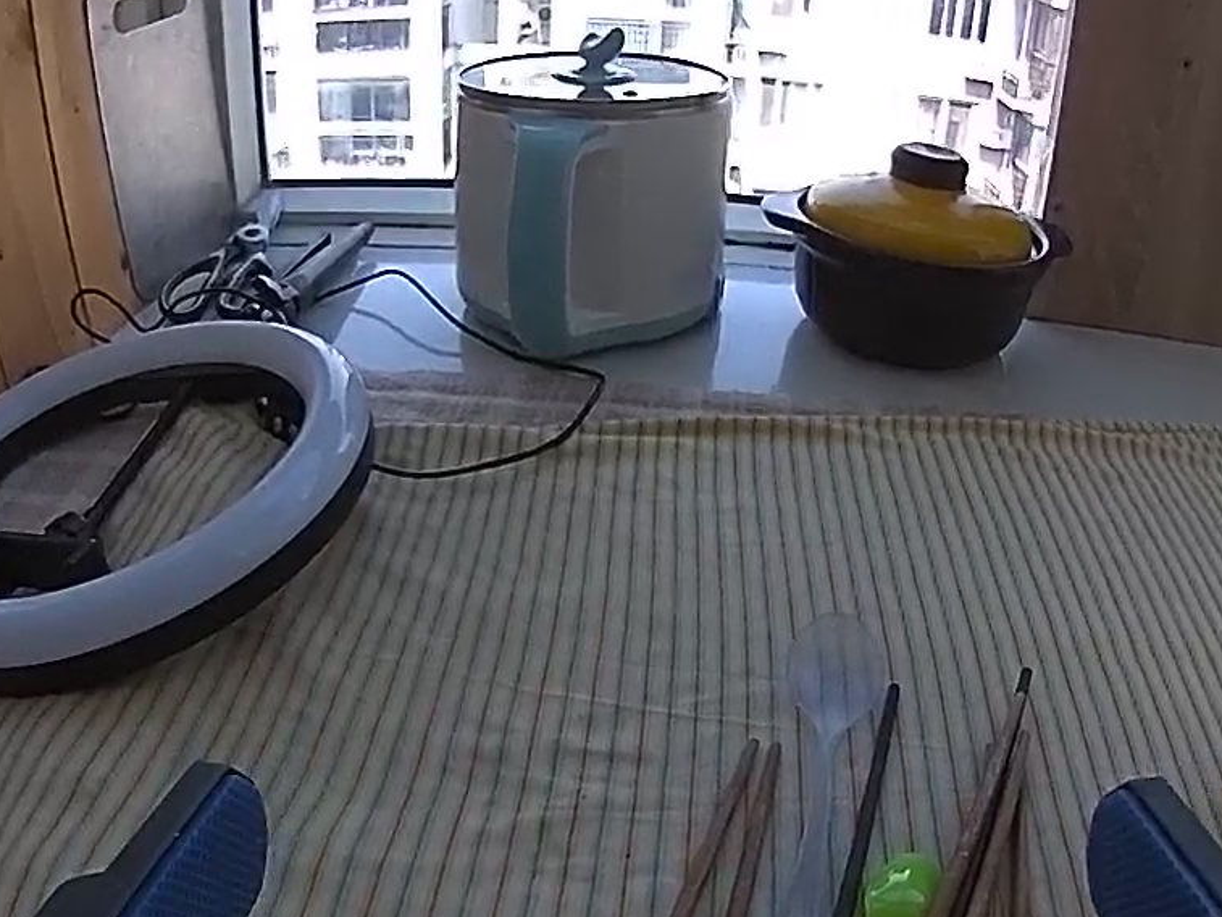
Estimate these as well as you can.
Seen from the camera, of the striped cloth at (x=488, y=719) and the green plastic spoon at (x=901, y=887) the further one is the striped cloth.
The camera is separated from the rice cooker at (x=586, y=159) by 49.5 cm.
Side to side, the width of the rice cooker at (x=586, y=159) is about 16.0 cm.
